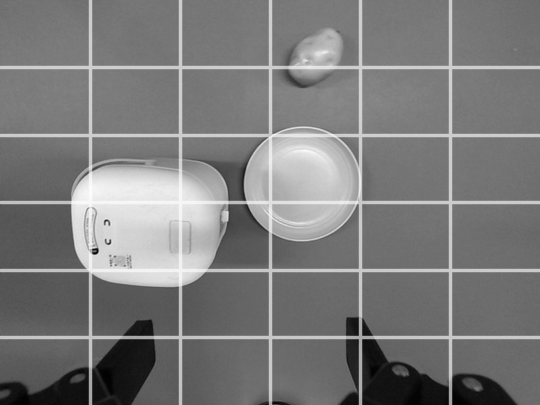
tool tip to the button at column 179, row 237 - 0.279 metres.
